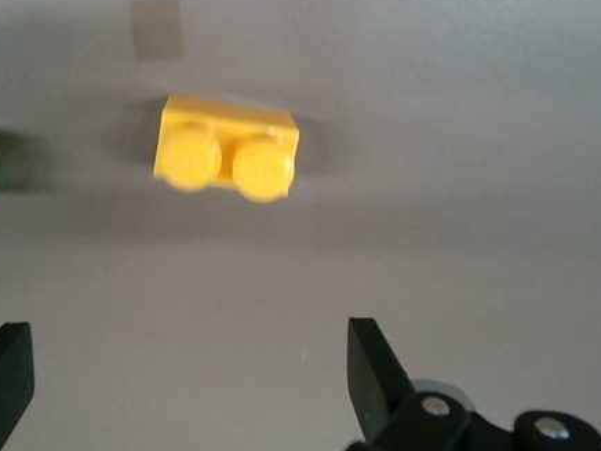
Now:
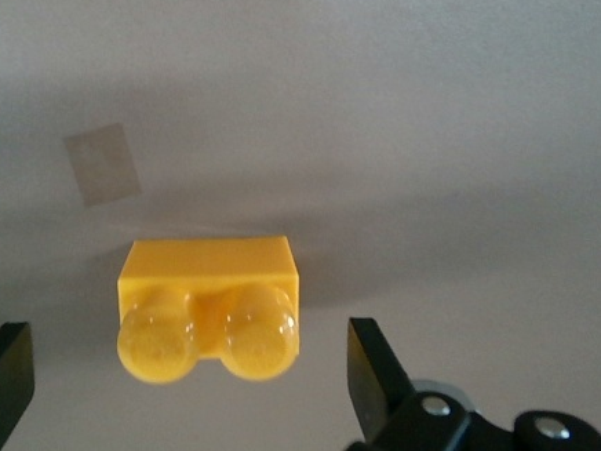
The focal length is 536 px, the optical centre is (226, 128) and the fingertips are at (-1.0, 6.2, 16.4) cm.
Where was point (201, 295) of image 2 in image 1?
[223, 134]
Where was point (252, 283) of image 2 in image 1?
[263, 131]
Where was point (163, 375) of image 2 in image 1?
[190, 180]
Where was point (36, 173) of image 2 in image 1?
[101, 25]
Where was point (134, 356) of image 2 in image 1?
[169, 163]
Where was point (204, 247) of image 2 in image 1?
[226, 106]
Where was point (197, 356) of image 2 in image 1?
[215, 175]
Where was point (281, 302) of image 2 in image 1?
[284, 147]
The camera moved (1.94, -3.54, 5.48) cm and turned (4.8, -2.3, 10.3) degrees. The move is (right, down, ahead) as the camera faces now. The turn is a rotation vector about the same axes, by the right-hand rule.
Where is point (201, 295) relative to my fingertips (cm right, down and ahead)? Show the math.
Match in image 1: (223, 134)
Lens distortion: small
Corrected for the turn = (223, 134) rotated by (-4.8, 2.3, -10.3) degrees = (250, 177)
Parallax in y = 177 - 295 = -118 px
Pixels from centre = 177 - 128 = 49 px
Depth = (focal length · move down - pixels from centre · move ahead) / parallax = (536 · (-3.54) - 49 · 5.48) / (-118) = (-1897.44 - 268.52) / (-118) = -2165.96 / (-118) = 18.4 cm
Right of the camera = (x - centre x) · depth / focal length = (201 - 226) · 18.4 / 536 = -0.9 cm
Down from the camera = (y - centre y) · depth / focal length = (295 - 128) · 18.4 / 536 = 5.7 cm
Offset = (right, down, depth) - fingertips = (-0.9, 5.7, 18.4) - (-1.0, 6.2, 16.4) = (0.1, -0.5, 2.0) cm
If I closed now, would that point be between the fingertips? no
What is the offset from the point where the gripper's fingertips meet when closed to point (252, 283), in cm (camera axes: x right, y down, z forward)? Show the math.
Match in image 1: (263, 131)
Lens distortion: small
Corrected for the turn = (263, 131) rotated by (-4.8, 2.3, -10.3) degrees = (289, 167)
Parallax in y = 167 - 283 = -116 px
Pixels from centre = 167 - 128 = 39 px
Depth = (focal length · move down - pixels from centre · move ahead) / parallax = (536 · (-3.54) - 39 · 5.48) / (-116) = (-1897.44 - 213.72) / (-116) = -2111.16 / (-116) = 18.2 cm
Right of the camera = (x - centre x) · depth / focal length = (252 - 226) · 18.2 / 536 = 0.9 cm
Down from the camera = (y - centre y) · depth / focal length = (283 - 128) · 18.2 / 536 = 5.3 cm
Offset = (right, down, depth) - fingertips = (0.9, 5.3, 18.2) - (-1.0, 6.2, 16.4) = (1.9, -0.9, 1.8) cm
If I closed now, would that point be between the fingertips? no
